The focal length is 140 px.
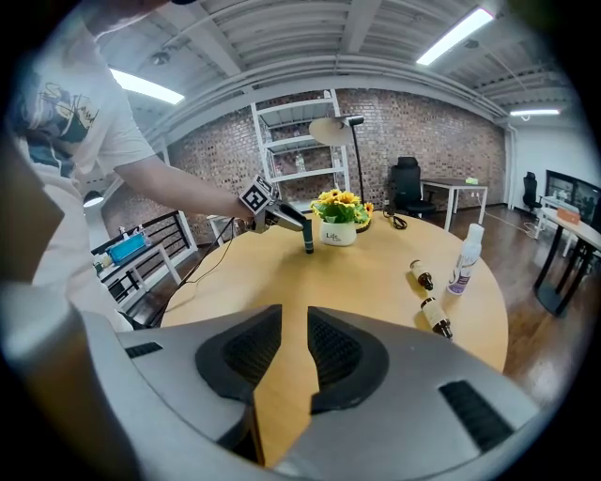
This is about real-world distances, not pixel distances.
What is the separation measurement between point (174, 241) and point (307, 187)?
2.988 m

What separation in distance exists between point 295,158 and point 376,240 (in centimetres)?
212.4

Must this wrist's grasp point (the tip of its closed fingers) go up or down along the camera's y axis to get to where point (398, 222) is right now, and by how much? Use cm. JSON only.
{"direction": "up", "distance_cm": 10.7}

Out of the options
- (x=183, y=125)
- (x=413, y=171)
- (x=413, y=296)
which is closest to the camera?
(x=413, y=296)

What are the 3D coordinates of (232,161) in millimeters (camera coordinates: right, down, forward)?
(-1140, -1294, 2204)

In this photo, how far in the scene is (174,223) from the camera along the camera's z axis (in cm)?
251.1

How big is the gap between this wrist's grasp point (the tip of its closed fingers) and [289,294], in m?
0.215

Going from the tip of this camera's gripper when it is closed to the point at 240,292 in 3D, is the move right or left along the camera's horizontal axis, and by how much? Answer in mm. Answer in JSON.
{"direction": "left", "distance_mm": 137}

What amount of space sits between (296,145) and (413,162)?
1.798 metres

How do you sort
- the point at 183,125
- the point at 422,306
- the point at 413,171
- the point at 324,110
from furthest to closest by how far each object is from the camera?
the point at 183,125 → the point at 413,171 → the point at 324,110 → the point at 422,306

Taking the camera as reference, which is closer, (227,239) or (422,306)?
(422,306)

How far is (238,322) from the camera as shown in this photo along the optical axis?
0.074 m

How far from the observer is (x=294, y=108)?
137.5cm

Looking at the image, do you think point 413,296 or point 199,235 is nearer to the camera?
point 413,296

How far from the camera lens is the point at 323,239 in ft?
1.601

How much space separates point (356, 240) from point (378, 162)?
7.596 ft

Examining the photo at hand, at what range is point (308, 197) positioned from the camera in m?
2.376

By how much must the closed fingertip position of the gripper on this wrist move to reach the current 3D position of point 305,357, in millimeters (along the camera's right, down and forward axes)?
(19, 130, 66)

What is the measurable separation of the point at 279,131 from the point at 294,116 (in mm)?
407

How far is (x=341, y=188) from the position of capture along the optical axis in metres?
2.267

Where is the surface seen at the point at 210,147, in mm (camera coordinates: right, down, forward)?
(-1574, -1580, 2108)

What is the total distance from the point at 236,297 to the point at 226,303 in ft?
0.091

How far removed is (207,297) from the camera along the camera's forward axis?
1.077 ft

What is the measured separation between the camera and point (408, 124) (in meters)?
1.712

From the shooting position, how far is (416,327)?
16.5 cm

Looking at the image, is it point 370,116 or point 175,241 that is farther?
point 175,241

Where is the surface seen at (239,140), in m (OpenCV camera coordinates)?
(-0.978, -1.608, 2.061)
